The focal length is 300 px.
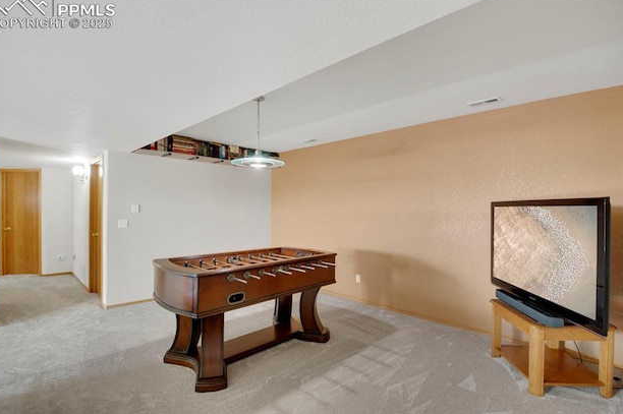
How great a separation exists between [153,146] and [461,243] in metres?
4.20

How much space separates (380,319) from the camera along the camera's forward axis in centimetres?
364

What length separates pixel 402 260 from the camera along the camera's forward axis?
3910mm

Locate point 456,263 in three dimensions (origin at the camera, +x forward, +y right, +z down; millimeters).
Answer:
(3421, 1671, 657)

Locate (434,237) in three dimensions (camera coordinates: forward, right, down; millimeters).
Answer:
(3612, 1490, 372)

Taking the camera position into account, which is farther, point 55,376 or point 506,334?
point 506,334

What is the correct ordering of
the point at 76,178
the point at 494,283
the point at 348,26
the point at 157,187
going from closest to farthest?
the point at 348,26 < the point at 494,283 < the point at 157,187 < the point at 76,178

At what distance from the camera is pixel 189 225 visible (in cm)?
476

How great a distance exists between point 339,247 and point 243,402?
286 cm

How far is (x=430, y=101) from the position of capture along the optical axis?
115 inches

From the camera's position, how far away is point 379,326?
344 cm

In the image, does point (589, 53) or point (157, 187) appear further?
point (157, 187)

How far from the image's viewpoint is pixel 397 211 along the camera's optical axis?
399 centimetres

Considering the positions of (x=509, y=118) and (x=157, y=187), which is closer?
(x=509, y=118)

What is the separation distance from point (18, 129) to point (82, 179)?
247cm

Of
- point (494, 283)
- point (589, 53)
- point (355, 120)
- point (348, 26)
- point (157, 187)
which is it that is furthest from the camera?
point (157, 187)

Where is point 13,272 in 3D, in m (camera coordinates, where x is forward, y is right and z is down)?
(6.13, -6.05, 1.33)

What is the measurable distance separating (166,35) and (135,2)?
0.22 metres

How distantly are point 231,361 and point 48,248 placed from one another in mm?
5855

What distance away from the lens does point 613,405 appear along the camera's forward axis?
204 cm

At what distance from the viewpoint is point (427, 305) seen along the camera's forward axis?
12.0 feet

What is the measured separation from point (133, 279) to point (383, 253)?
3.52 m

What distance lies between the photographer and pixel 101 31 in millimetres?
1386
